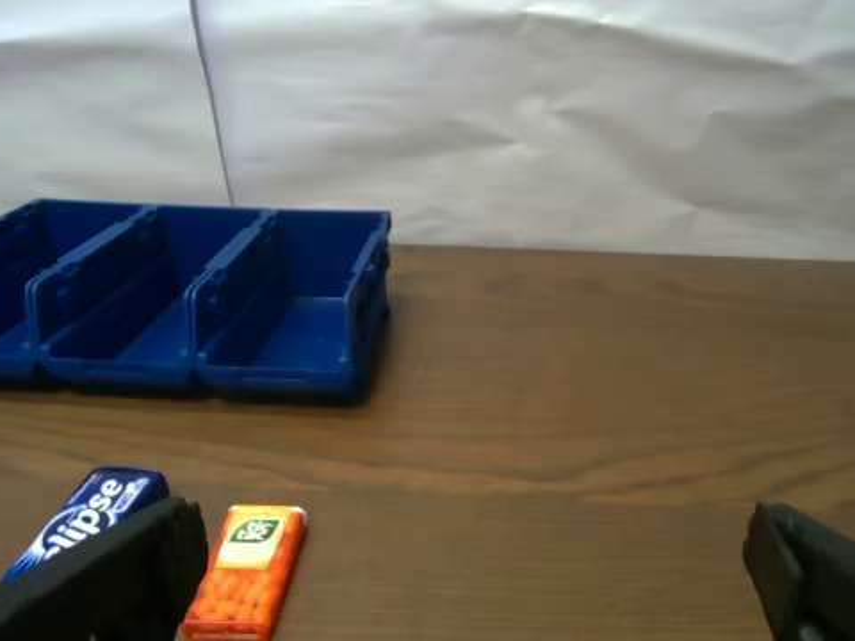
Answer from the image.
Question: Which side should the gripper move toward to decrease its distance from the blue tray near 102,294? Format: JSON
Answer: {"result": "left"}

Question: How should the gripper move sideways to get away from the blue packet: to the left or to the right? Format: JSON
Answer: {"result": "right"}

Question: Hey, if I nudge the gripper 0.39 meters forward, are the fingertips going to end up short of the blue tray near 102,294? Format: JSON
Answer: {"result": false}

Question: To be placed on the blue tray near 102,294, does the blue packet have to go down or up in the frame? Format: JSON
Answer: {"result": "up"}

